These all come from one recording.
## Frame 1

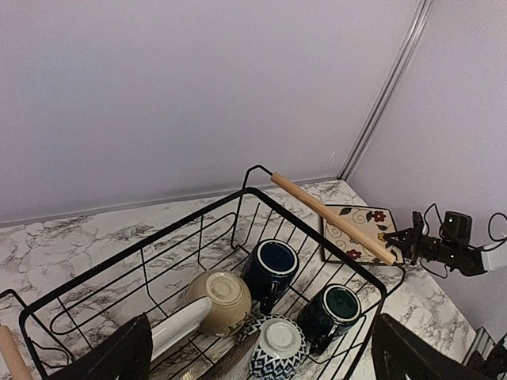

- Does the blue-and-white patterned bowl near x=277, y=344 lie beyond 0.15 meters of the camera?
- Yes
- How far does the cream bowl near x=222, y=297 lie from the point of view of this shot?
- 0.376 meters
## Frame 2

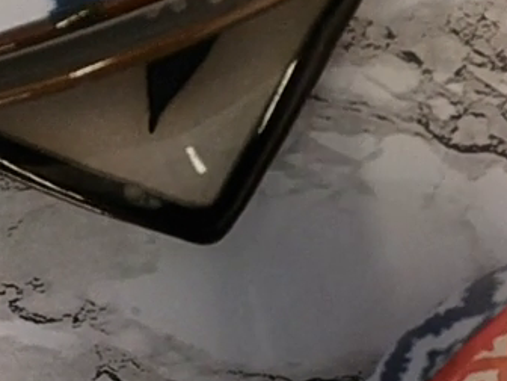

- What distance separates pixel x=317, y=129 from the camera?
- 0.105 meters
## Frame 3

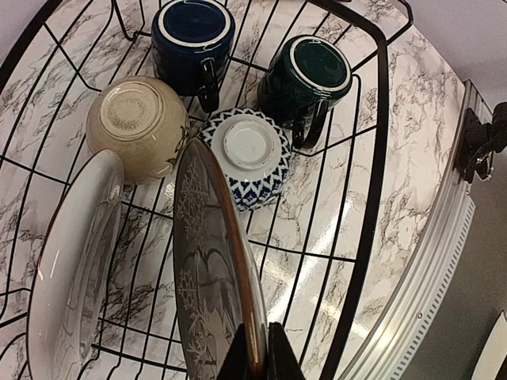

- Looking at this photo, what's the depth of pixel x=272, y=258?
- 0.320 meters
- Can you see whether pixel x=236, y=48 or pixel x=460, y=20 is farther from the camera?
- Pixel x=460, y=20
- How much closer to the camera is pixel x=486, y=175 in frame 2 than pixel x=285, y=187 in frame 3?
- 0.225 meters
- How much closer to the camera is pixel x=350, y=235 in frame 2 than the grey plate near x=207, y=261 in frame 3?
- 0.068 meters
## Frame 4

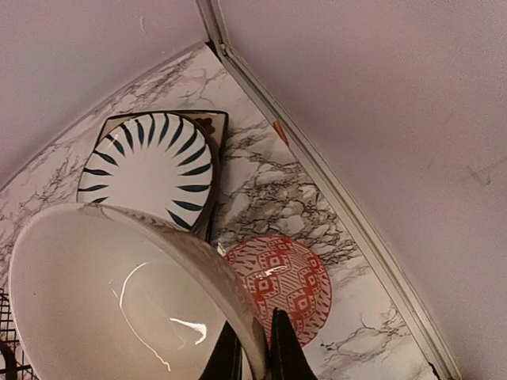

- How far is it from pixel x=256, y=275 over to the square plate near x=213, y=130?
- 0.196 meters
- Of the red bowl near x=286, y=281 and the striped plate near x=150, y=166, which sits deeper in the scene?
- The striped plate
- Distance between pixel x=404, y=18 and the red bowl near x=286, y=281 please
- 0.251 meters
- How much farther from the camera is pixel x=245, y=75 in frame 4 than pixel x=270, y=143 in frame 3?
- 0.172 meters
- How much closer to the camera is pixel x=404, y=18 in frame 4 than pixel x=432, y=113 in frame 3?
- 0.329 meters
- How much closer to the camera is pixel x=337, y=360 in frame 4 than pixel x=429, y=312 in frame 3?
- 0.129 meters
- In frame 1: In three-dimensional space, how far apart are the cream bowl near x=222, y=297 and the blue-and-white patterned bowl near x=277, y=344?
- 0.108 meters
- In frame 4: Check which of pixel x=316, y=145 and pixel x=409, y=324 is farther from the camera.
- Pixel x=316, y=145
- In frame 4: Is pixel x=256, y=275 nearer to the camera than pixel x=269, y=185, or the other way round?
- Pixel x=256, y=275
